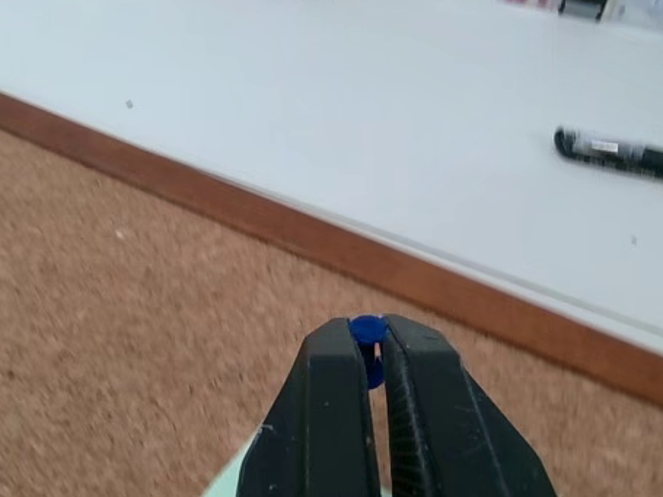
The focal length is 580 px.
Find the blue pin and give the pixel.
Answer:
(366, 330)

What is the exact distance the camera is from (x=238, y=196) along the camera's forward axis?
0.632 ft

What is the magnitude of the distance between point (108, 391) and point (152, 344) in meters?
0.017

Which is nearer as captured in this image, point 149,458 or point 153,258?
point 149,458

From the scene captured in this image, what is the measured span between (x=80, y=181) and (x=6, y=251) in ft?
0.126

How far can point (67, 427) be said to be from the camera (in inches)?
5.06

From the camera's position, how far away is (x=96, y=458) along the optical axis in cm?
12.4

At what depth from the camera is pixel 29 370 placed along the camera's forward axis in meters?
0.139

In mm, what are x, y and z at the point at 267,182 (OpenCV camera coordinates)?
(-25, -25, 222)

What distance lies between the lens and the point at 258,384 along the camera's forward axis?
14.2 cm

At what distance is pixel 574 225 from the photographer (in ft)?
0.708

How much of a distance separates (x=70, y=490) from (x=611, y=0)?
38.4cm

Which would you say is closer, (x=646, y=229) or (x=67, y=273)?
(x=67, y=273)

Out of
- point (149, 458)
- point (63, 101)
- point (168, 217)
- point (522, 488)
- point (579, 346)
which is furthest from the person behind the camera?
point (63, 101)

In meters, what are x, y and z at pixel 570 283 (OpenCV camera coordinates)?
(0.080, 0.012, 0.193)

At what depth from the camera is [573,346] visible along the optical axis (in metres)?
0.155

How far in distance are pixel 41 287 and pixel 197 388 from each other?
2.32 inches

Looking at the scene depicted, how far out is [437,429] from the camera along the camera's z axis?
67 mm
